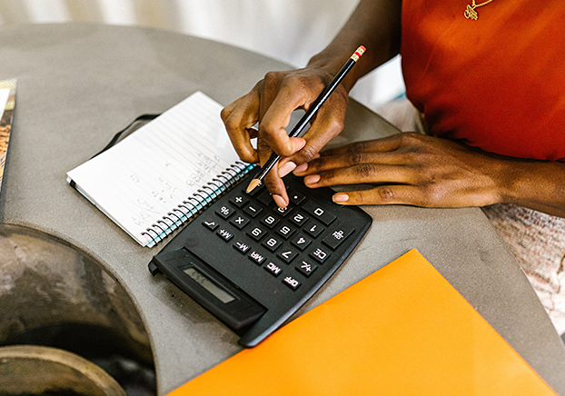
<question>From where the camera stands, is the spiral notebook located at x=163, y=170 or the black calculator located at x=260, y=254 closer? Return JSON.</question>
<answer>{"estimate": "black calculator"}</answer>
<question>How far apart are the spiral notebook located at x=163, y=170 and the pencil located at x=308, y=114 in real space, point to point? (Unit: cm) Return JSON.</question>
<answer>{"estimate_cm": 13.9}</answer>
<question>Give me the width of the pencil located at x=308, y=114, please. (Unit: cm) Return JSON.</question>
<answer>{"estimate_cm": 0.7}</answer>
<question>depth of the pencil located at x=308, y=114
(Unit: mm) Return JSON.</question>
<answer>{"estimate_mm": 449}</answer>
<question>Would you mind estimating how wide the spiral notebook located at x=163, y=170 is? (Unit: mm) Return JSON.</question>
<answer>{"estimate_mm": 92}</answer>
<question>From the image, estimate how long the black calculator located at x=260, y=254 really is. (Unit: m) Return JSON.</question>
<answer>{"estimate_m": 0.172}</answer>
